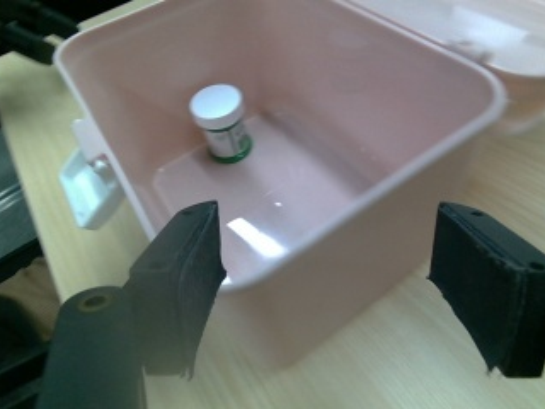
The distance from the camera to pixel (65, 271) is 11.4 inches.
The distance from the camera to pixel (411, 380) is 8.0 inches.
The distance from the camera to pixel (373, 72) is 9.4 inches.
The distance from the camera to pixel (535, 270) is 2.5 inches.
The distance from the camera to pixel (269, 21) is 11.7 inches.
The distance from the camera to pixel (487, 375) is 7.8 inches.
